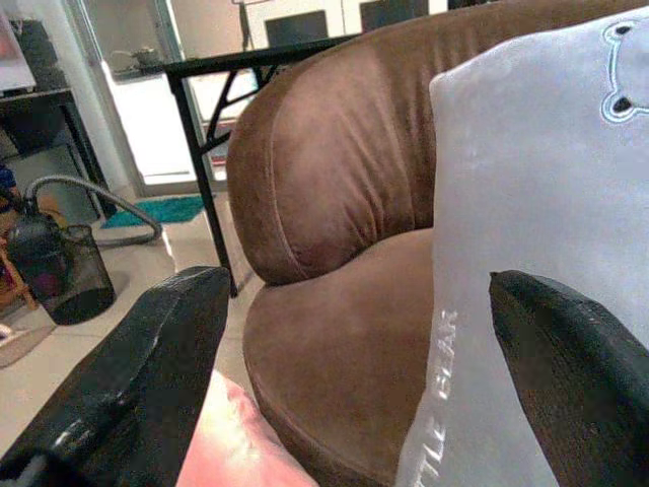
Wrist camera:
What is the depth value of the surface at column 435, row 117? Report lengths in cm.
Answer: Around 38.5 centimeters
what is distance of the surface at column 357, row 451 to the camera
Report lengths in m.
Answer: Around 0.393 meters
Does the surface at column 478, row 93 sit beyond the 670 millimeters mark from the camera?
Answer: No
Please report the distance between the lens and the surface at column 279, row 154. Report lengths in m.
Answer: Around 0.596 meters
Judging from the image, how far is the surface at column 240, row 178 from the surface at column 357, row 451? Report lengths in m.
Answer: Around 0.387 meters
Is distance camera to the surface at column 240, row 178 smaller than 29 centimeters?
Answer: No
